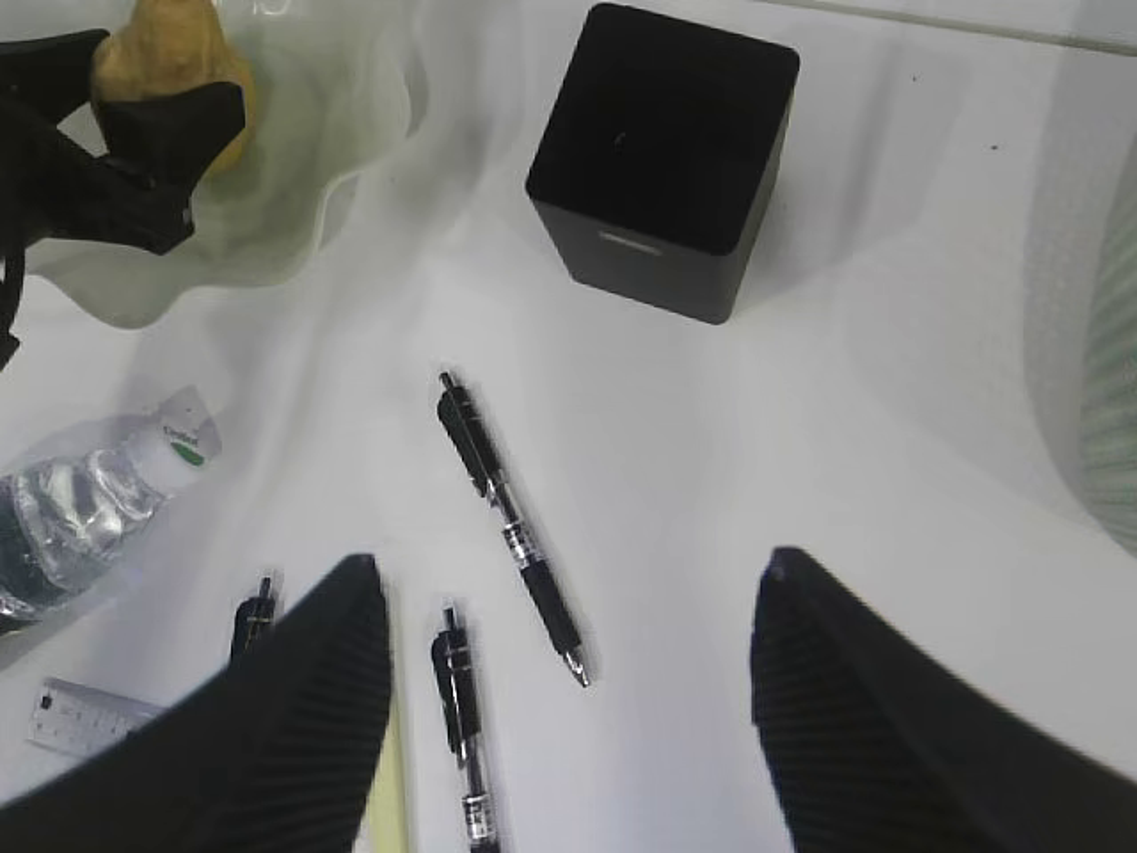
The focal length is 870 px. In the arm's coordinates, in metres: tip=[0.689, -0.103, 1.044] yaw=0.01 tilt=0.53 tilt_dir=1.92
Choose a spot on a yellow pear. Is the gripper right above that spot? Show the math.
Yellow pear: at (171, 48)
Where the gripper would land: (666, 489)
Gap right in the picture ~ -0.186 m
Gap up in the picture ~ 0.176 m
Picture right, in the arm's axes = (cos(yaw), sin(yaw)) = (cos(0.01), sin(0.01)) = (1.000, 0.010)
Picture up, in the arm's axes = (-sin(yaw), cos(yaw)) = (-0.010, 1.000)
Move = gap right * picture right + gap up * picture up = -0.186 * (1.000, 0.010) + 0.176 * (-0.010, 1.000) = (-0.188, 0.174) m
Goal = tip + move = (0.689, -0.103) + (-0.188, 0.174) = (0.501, 0.071) m
Length of the move = sqrt((-0.188)**2 + 0.174**2) = 0.256 m
Lined up (within 0.02 m)? 0.256 >= 0.02, so no
